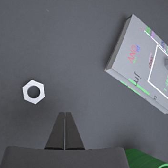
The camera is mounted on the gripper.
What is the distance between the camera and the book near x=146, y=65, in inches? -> 8.0
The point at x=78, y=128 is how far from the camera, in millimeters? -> 183
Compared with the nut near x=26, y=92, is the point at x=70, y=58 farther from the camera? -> yes
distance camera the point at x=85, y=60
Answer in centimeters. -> 19.2
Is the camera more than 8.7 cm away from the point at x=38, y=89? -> yes
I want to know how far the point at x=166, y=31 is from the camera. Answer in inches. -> 10.6
